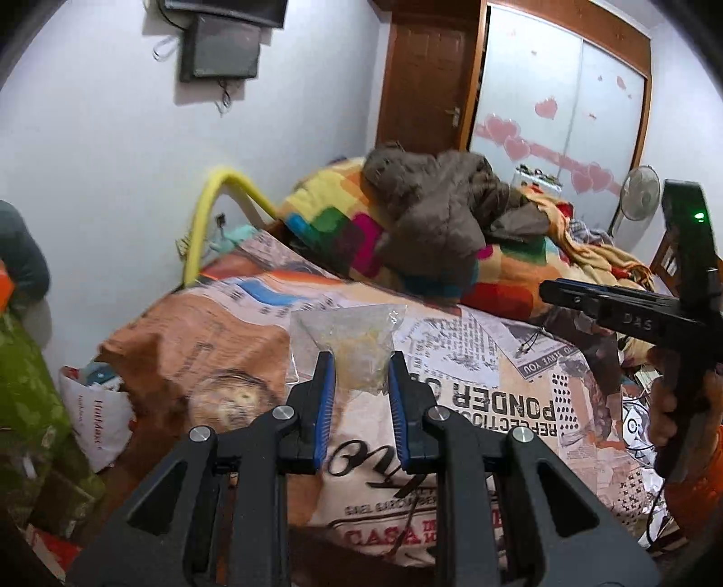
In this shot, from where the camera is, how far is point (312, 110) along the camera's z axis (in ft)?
5.185

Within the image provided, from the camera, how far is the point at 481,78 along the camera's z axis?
1482 mm

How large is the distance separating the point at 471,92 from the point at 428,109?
0.803m

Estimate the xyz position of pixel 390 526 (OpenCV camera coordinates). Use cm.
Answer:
(3.6, 30.1, 25.8)

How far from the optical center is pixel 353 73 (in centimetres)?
184.6

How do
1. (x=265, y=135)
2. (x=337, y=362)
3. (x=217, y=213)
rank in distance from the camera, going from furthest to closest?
(x=265, y=135), (x=217, y=213), (x=337, y=362)

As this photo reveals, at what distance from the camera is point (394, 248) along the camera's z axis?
0.546m

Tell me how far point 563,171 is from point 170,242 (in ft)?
8.523

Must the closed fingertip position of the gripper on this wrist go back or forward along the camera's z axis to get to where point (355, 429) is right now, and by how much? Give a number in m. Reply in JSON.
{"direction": "forward", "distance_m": 0.189}

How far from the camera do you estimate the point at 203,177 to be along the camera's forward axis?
1.015 metres

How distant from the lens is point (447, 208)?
1.664 ft

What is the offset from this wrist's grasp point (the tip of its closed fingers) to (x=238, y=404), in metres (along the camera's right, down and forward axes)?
(-0.157, 0.109, 0.175)

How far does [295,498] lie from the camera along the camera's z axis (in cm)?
28.2

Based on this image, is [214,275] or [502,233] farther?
[502,233]

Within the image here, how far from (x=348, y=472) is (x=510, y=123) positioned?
2287 millimetres

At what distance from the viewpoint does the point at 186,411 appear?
0.273 metres

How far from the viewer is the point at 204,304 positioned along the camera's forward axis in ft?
1.320

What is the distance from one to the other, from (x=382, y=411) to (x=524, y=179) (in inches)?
71.47

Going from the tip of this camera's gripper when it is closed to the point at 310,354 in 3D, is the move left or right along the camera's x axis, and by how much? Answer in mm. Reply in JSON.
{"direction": "left", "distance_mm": 23}

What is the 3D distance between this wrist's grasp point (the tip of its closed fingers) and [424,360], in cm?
31.5

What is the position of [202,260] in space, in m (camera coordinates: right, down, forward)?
(-0.730, -0.141, 1.110)

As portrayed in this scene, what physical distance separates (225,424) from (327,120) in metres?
2.110

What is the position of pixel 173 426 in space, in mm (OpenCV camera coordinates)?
(-280, 201, 303)

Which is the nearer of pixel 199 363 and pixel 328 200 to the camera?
pixel 199 363

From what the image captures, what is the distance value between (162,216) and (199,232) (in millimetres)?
191

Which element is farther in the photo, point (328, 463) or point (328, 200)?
point (328, 200)

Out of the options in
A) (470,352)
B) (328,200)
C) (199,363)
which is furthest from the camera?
(328,200)
